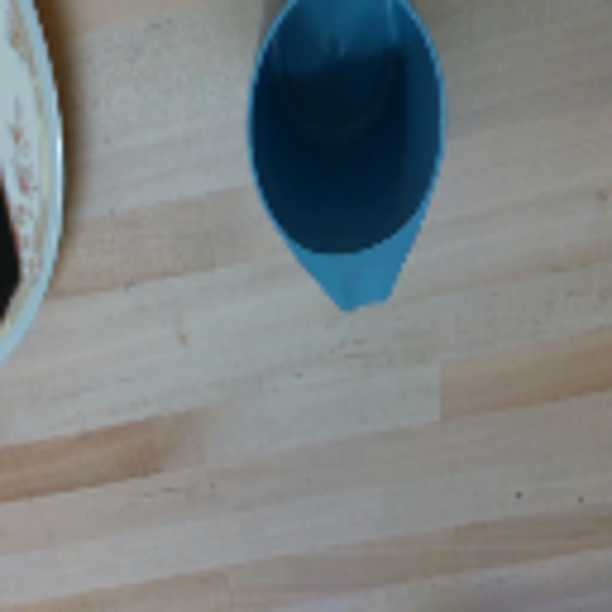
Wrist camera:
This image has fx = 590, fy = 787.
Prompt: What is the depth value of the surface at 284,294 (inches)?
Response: 14.5 in

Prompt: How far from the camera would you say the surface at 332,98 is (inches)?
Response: 13.0 in

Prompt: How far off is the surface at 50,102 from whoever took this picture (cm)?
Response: 31.4 cm

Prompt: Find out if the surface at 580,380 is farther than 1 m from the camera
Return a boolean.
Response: False

